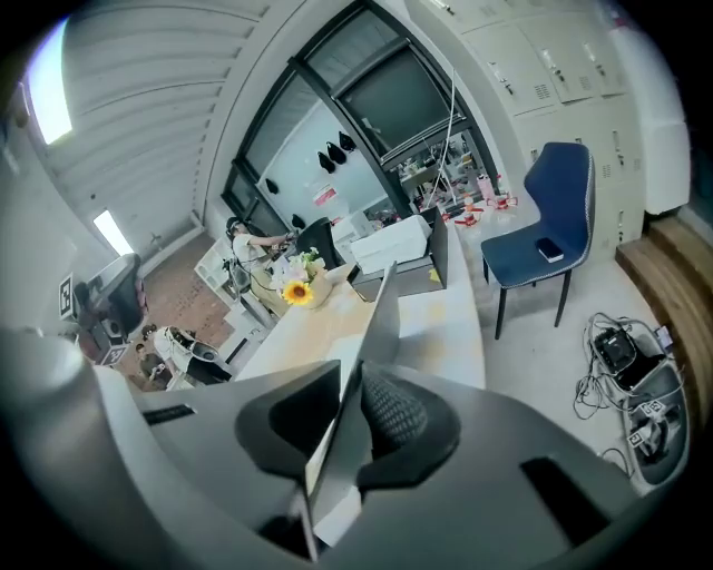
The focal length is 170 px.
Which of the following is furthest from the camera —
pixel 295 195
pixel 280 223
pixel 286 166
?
pixel 280 223

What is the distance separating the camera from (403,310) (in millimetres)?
323

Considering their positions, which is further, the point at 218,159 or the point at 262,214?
the point at 262,214

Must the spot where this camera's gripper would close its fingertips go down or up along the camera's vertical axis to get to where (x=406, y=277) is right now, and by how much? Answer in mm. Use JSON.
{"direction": "up", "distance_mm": 59}

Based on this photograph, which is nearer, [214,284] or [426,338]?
[426,338]

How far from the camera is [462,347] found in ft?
0.636

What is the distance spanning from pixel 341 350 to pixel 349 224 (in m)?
1.206

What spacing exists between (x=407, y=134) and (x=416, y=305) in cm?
186.6

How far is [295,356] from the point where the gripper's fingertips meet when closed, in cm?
38.0

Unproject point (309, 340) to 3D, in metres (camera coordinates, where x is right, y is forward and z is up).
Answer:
(-0.125, 0.448, -0.167)

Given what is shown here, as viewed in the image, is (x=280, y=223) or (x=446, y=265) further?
(x=280, y=223)

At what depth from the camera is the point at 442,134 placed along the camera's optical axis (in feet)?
3.393

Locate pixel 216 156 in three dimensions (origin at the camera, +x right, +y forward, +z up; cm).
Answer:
(-195.6, 167.0, 177.6)

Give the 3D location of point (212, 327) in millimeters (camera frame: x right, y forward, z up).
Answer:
(-3114, 3000, -1043)

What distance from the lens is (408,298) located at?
338 millimetres

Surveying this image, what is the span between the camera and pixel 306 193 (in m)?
2.039

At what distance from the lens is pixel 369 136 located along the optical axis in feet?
4.432

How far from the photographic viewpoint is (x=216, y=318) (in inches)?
121.93

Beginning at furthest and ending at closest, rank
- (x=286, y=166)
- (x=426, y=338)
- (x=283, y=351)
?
(x=286, y=166) → (x=283, y=351) → (x=426, y=338)

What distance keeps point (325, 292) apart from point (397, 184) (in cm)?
153.9

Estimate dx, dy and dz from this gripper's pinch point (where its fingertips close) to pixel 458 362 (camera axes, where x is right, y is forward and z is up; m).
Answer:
(0.141, 0.077, -0.052)

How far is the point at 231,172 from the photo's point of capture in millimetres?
2204

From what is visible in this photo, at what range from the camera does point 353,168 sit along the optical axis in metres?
1.617

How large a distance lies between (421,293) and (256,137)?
2.918 metres

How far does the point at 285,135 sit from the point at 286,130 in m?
0.061

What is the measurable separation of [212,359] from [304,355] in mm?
2966

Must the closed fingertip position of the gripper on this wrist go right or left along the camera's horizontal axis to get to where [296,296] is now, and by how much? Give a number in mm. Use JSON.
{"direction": "left", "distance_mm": 176}
